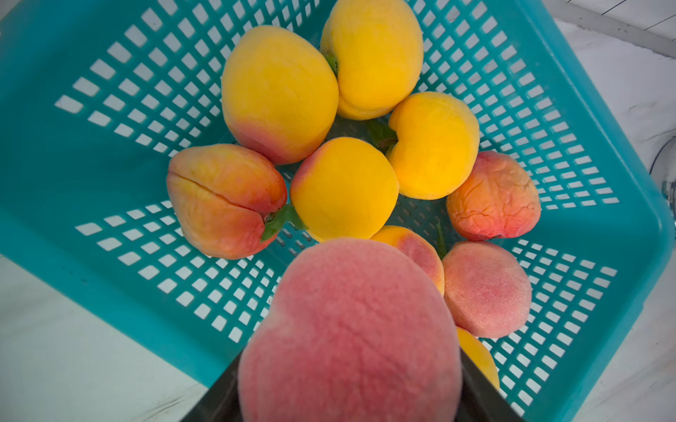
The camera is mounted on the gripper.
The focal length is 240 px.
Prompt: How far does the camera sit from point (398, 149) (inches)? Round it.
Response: Around 7 inches.

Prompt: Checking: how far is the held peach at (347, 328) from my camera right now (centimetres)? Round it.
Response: Around 6 centimetres.

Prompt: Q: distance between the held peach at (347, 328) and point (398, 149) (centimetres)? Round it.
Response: Close to 14 centimetres.

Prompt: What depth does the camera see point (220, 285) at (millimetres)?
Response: Approximately 148 millimetres.

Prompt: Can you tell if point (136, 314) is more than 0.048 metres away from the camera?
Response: yes

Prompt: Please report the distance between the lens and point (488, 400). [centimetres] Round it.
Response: Approximately 6 centimetres.

